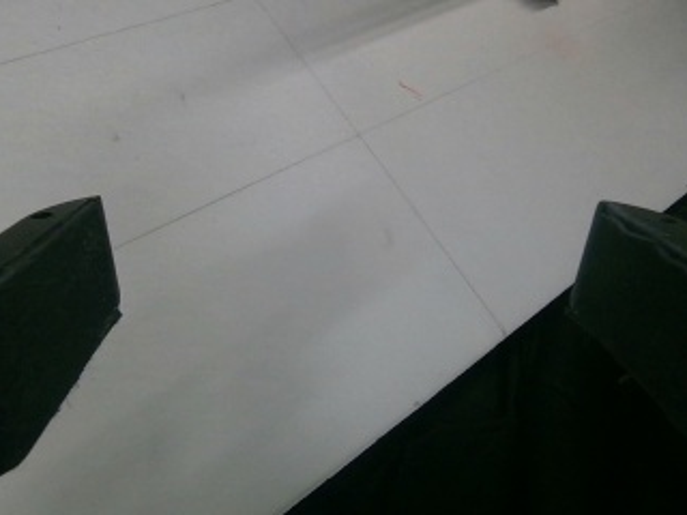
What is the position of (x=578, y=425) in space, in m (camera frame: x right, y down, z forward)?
(0.093, 0.067, 0.191)

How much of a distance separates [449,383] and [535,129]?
5.62 inches

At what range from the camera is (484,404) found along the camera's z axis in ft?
0.598

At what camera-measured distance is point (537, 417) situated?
18.7 centimetres

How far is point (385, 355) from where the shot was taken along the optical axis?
177 mm

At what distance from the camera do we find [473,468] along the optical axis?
172 millimetres

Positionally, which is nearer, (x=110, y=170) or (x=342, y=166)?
(x=110, y=170)

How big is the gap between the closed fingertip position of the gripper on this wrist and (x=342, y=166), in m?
0.102

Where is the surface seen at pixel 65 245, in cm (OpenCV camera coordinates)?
(-4.4, -0.2, 7.0)

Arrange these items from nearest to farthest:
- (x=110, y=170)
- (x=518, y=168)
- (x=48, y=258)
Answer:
(x=48, y=258) → (x=110, y=170) → (x=518, y=168)

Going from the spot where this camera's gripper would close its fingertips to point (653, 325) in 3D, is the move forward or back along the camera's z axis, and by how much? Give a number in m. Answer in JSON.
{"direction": "back", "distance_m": 0.031}

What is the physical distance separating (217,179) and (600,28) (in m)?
0.257

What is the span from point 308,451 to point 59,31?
19.8cm

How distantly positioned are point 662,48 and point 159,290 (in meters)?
0.331

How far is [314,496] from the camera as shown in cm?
15.2

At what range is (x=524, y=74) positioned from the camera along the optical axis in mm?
259

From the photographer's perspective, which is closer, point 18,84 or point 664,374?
point 664,374

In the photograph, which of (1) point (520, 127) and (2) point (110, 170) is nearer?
(2) point (110, 170)

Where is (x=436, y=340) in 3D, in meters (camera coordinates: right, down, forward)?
(0.036, 0.033, 0.186)

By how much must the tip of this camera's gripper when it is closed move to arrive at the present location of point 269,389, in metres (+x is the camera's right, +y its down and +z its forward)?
(-0.024, 0.050, 0.053)

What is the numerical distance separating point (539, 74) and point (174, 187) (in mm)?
207

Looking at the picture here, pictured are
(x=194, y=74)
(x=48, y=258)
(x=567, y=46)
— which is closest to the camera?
(x=48, y=258)

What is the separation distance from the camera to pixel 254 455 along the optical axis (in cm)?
15.1

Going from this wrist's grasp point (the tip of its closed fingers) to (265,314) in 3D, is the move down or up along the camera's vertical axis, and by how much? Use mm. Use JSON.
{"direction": "down", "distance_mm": 25}

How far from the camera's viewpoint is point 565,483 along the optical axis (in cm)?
18.0

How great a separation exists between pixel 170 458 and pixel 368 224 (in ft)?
0.374

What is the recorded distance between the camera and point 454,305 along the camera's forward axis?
0.636 ft
